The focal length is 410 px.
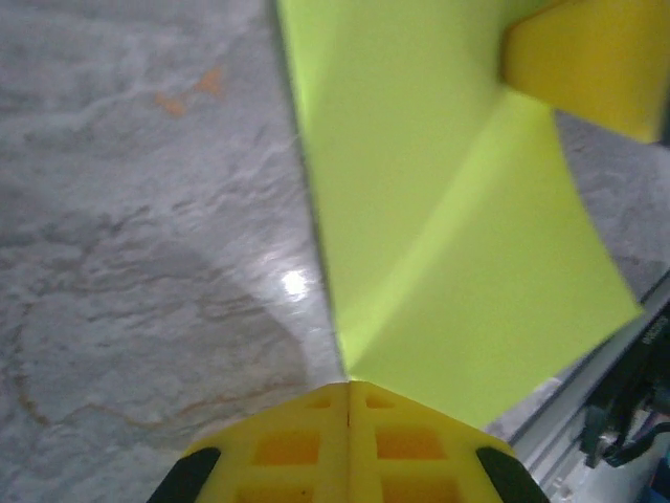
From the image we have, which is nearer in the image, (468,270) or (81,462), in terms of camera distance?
(81,462)

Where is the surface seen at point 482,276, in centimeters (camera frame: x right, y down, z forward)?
(4.4, 0.7, 12.8)

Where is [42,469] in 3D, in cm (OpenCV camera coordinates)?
(-4.8, 3.5, 6.5)

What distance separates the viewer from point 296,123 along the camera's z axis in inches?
3.01

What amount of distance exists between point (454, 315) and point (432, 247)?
27 millimetres

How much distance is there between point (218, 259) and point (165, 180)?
17 mm

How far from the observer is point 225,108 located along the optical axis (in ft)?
0.22

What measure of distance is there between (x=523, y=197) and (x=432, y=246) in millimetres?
44

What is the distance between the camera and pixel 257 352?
86 mm

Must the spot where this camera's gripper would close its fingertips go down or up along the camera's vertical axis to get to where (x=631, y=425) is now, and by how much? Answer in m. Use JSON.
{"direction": "down", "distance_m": 0.089}

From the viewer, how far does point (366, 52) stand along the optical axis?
0.08 metres

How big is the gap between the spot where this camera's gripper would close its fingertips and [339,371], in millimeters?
12

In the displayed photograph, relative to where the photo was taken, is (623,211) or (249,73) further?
(623,211)

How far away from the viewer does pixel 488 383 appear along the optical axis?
147 millimetres

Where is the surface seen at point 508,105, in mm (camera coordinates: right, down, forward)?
(48, -41, 115)

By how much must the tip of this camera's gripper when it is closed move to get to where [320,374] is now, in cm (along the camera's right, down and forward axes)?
(-0.6, -0.5, 0.7)

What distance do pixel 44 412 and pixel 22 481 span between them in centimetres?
1.2

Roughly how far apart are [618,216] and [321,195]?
7.31 inches

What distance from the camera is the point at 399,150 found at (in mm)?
94

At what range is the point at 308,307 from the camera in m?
0.09

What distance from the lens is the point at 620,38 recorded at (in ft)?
0.28

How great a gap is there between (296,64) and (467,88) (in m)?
0.05

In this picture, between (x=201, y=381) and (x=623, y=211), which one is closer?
(x=201, y=381)

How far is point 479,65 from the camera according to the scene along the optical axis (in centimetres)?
10.4

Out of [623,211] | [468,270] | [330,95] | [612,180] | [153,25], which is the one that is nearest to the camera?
[153,25]

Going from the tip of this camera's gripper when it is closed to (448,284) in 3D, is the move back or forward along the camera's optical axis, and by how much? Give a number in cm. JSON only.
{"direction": "forward", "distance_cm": 2.7}

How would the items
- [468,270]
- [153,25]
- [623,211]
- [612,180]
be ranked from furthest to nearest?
1. [623,211]
2. [612,180]
3. [468,270]
4. [153,25]
